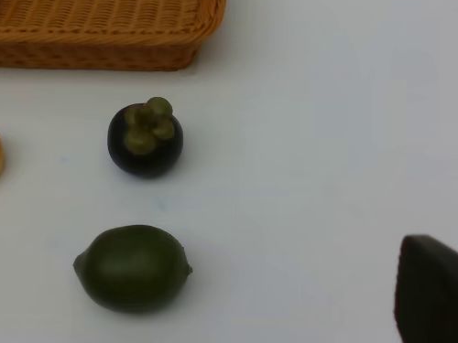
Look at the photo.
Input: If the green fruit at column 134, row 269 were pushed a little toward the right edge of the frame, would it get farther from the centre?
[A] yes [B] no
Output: B
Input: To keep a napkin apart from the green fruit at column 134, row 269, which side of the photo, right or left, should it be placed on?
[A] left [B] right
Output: B
